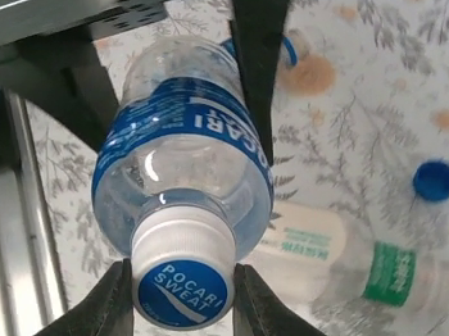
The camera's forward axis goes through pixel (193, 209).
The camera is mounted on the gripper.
Suppose the fingertips of the gripper sit at the origin. Along the camera axes, x forward, y right, z up, where is the wider bottle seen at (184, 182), in cm?
(0.8, -0.1, 2.7)
what's the x/y/z offset of the blue logo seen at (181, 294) from the fingertips in cm? camera axes: x forward, y right, z up
(-3.4, -0.1, 0.0)
